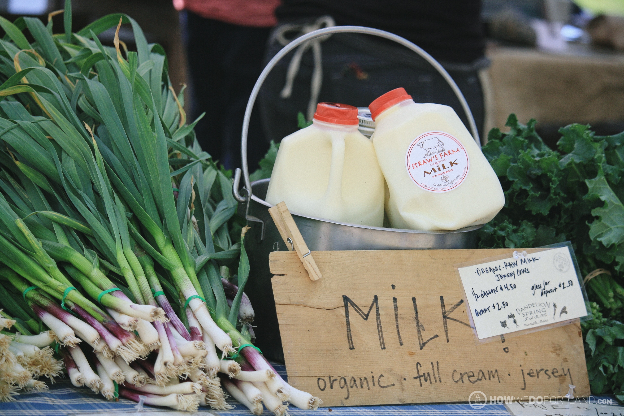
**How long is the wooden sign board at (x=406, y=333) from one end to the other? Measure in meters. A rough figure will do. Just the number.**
0.29

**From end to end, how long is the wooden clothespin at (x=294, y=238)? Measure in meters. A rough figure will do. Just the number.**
0.08

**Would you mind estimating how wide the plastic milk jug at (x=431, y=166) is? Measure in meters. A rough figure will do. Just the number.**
0.10

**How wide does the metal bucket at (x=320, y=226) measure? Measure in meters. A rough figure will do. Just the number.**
0.23

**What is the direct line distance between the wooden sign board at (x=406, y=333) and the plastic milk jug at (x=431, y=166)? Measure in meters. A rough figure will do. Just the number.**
0.16

